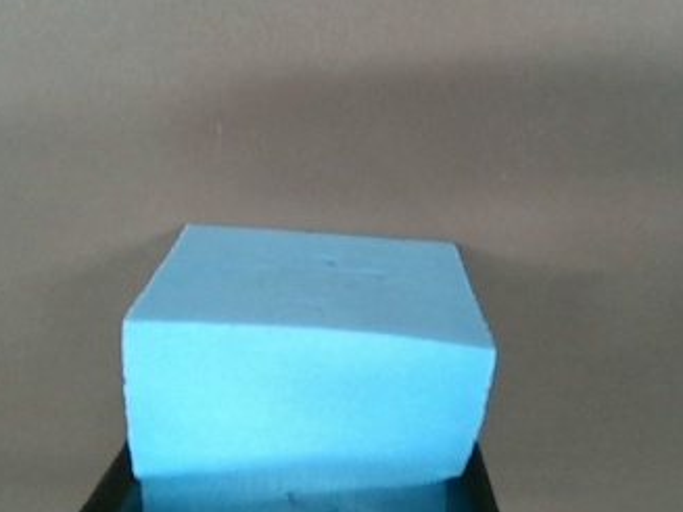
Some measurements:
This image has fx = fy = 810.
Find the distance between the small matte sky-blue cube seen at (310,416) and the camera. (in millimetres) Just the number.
137
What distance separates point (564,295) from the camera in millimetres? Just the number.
192
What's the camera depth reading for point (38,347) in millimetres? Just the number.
193
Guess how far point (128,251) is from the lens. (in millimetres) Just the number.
186
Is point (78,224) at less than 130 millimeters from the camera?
No.
